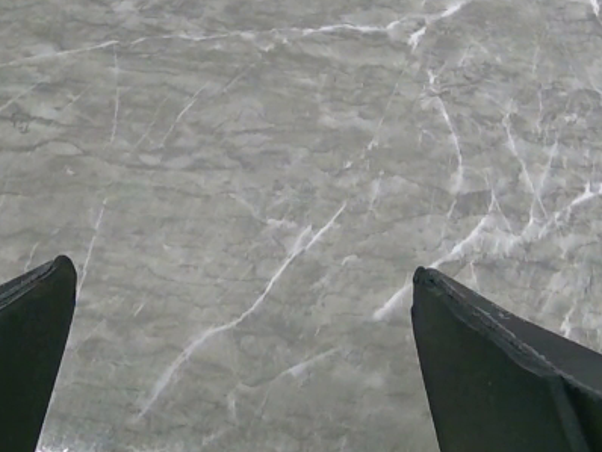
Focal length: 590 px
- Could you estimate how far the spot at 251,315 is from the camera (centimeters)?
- Somewhere near 24.2 cm.
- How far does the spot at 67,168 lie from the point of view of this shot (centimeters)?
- Its depth is about 26.2 cm.
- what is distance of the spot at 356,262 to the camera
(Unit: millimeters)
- 264 mm or so.
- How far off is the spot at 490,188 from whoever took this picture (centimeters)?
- The spot at 490,188 sits about 30.0 cm away.
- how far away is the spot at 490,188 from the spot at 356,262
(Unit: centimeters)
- Looks like 8.6 cm.
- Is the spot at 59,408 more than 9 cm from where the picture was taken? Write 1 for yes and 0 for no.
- 1
